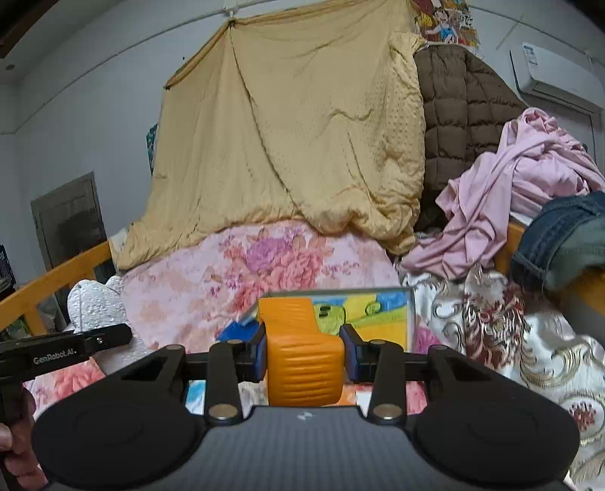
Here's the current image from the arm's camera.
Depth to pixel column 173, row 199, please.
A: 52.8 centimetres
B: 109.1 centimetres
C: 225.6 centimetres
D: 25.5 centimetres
B

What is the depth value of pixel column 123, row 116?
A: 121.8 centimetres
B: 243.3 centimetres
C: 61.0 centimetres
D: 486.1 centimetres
A

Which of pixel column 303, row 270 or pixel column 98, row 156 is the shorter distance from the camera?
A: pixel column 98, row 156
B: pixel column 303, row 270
B

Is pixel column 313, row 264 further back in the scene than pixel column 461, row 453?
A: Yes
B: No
A

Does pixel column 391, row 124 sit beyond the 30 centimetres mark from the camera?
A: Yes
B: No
A

